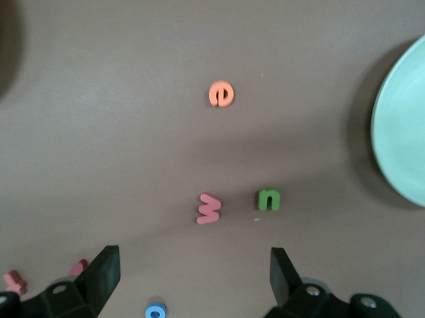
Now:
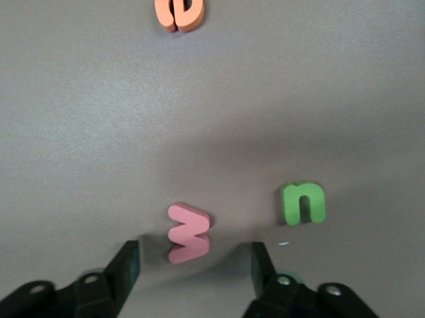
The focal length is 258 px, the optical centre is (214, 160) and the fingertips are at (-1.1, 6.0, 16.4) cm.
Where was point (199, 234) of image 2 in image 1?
[215, 210]
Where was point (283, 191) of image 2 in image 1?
[260, 193]
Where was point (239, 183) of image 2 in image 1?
[238, 186]
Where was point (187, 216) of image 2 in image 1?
[209, 200]
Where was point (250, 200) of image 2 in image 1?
[242, 195]
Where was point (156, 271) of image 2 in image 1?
[188, 227]
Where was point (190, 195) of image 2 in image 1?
[212, 188]
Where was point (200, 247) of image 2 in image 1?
[214, 217]
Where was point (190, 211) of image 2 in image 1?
[211, 197]
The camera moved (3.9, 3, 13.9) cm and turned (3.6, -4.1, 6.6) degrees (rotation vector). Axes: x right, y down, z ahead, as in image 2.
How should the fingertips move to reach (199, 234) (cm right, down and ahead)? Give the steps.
Match in image 1: (215, 210)
Lens distortion: small
Without the rotation = (215, 210) rotated by (-3.6, 4.1, -6.6) degrees = (240, 226)
Disparity in x = 240 - 199 = 41 px
Pixels from centre = 240 - 214 = 26 px
Depth = (focal length * move right - pixels from centre * move ahead) / disparity = (258 * 3.9 - 26 * 13.9) / 41 = (1006.2 - 361.4) / 41 = 644.8 / 41 = 15.7 cm
Right of the camera = (x - centre x) * depth / focal length = (199 - 214) * 15.7 / 258 = -0.9 cm
Down from the camera = (y - centre y) * depth / focal length = (234 - 160) * 15.7 / 258 = 4.5 cm
From the fingertips = (right, down, depth) - fingertips = (-0.9, 4.5, 15.7) - (-1.1, 6.0, 16.4) = (0.2, -1.5, -0.7) cm
If I closed now, would that point be between the fingertips? maybe
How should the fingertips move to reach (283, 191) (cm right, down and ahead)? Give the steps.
Match in image 1: (260, 193)
Lens distortion: small, but there's too little parallax to triangulate reliably
Estimated depth ≈ 14.7 cm
Right of the camera = (x - centre x) * depth / focal length = (283 - 214) * 14.7 / 258 = 3.9 cm
Down from the camera = (y - centre y) * depth / focal length = (191 - 160) * 14.7 / 258 = 1.8 cm
From the fingertips = (right, down, depth) - fingertips = (3.9, 1.8, 14.7) - (-1.1, 6.0, 16.4) = (5.0, -4.2, -1.7) cm
If I closed now, would that point be between the fingertips? no
